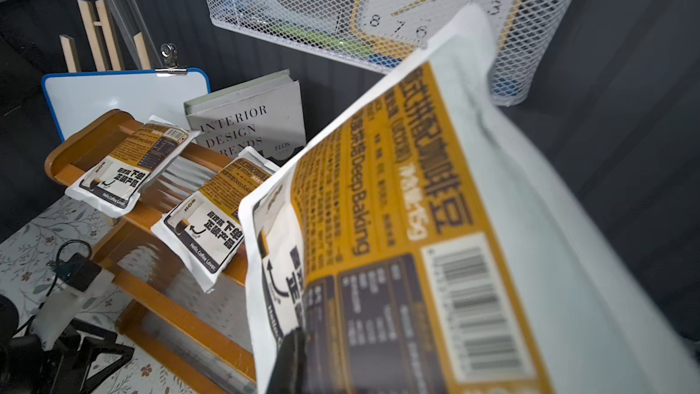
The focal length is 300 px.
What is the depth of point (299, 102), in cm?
47.5
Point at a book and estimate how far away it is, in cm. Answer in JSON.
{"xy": [251, 113], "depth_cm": 45.5}
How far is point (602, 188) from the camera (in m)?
0.396
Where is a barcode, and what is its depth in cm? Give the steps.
Location: (477, 318)
Edge pixels: (441, 320), (507, 302)
Apparent size = sqrt((507 - 441)^2 + (320 - 302)^2) = 68 px
Actual size ≈ 1.2 cm
Depth = focal length * actual size / apparent size = 300 * 1.2 / 68 = 5.3 cm
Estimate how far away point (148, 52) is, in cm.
49.1
